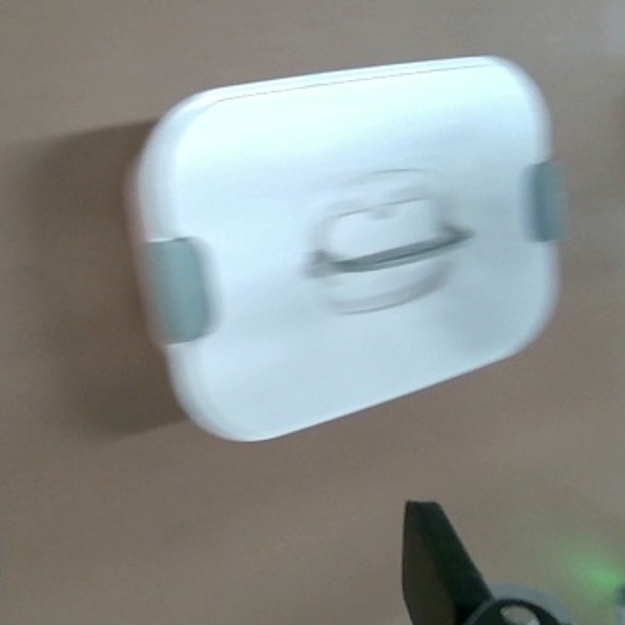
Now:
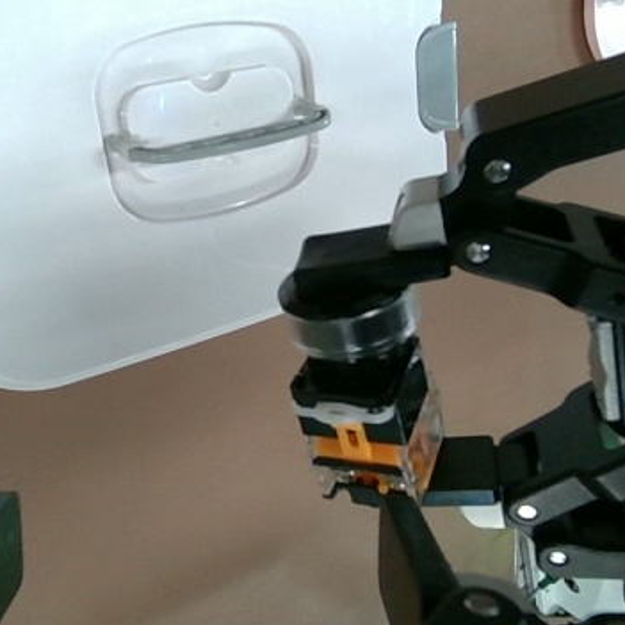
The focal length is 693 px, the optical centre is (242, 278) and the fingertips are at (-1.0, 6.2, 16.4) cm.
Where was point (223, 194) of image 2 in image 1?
[389, 293]
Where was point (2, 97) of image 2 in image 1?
[252, 226]
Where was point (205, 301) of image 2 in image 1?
[377, 374]
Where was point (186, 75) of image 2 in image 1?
[365, 208]
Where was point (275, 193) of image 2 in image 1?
[426, 291]
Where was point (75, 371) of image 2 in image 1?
[286, 425]
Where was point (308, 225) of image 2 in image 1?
[450, 315]
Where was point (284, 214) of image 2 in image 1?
[433, 307]
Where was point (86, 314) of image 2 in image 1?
[296, 381]
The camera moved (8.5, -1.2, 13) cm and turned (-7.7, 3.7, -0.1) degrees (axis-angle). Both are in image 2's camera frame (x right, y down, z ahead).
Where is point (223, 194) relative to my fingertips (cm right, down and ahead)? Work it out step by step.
Match in image 1: (389, 293)
Lens distortion: small
With the camera's turn undone = (389, 293) rotated by (7.7, -3.7, 0.1) degrees = (344, 200)
Disparity in x = 344 − 223 = 121 px
Pixels from centre = 344 − 242 = 102 px
Depth = (focal length × move right − pixels from centre × move ahead) / disparity = (693 × 8.5 − 102 × 13) / 121 = (5890.5 − 1326) / 121 = 4564.5 / 121 = 37.7 cm
Right of the camera = (x − centre x) × depth / focal length = (223 − 242) × 37.7 / 693 = -1.0 cm
Down from the camera = (y − centre y) × depth / focal length = (194 − 278) × 37.7 / 693 = -4.6 cm
Offset = (right, down, depth) − fingertips = (-1.0, -4.6, 37.7) − (-1.0, 6.2, 16.4) = (0.0, -10.8, 21.3) cm
Between the fingers? no
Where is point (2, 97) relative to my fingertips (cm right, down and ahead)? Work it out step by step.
Match in image 1: (252, 226)
Lens distortion: small
With the camera's turn undone = (252, 226) rotated by (7.7, -3.7, 0.1) degrees = (207, 131)
Disparity in x = 207 − 2 = 205 px
Pixels from centre = 207 − 242 = -35 px
Depth = (focal length × move right − pixels from centre × move ahead) / disparity = (693 × 8.5 − (-35) × 13) / 205 = (5890.5 − (-455)) / 205 = 6345.5 / 205 = 31.0 cm
Right of the camera = (x − centre x) × depth / focal length = (2 − 242) × 31.0 / 693 = -10.7 cm
Down from the camera = (y − centre y) × depth / focal length = (97 − 278) × 31.0 / 693 = -8.1 cm
Offset = (right, down, depth) − fingertips = (-10.7, -8.1, 31.0) − (-1.0, 6.2, 16.4) = (-9.7, -14.3, 14.6) cm
Between the fingers? no
